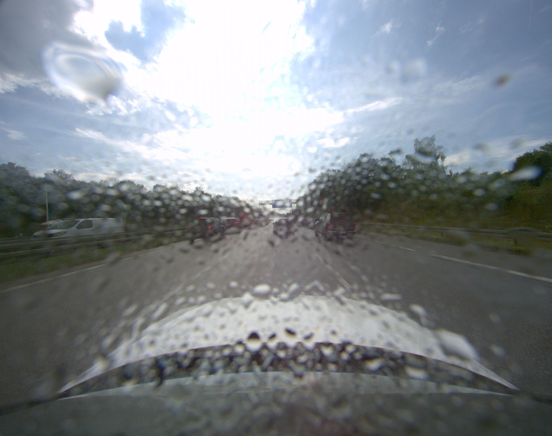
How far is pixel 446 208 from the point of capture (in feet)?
73.2

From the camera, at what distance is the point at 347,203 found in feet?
143

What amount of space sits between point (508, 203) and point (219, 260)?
2243 cm

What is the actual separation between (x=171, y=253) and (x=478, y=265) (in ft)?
36.4

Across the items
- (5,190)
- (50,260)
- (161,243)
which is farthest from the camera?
(5,190)

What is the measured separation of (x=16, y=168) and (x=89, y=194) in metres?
14.6

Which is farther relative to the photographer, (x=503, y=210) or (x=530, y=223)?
(x=503, y=210)

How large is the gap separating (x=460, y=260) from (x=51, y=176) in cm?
9678

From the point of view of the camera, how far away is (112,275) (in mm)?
5700

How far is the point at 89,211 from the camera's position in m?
61.6

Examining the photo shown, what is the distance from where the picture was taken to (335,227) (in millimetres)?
12635

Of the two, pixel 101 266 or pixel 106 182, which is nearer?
pixel 101 266

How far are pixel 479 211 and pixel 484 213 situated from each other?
46 centimetres

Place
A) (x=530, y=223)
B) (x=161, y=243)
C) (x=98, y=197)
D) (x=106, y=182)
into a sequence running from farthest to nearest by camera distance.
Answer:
1. (x=106, y=182)
2. (x=98, y=197)
3. (x=530, y=223)
4. (x=161, y=243)

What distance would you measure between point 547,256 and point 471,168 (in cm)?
4272

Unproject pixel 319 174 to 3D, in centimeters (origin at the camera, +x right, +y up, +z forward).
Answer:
(1241, 1302, 6520)

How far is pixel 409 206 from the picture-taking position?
28.1m

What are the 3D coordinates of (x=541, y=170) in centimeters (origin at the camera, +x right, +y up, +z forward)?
(6311, 1102, 4988)

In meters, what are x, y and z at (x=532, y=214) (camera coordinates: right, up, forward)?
(17.30, 0.12, 14.15)

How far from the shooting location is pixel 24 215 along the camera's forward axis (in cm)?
5969

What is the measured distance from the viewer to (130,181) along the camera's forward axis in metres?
74.1

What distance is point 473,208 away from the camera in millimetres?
18906

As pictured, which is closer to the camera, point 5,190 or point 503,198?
point 503,198
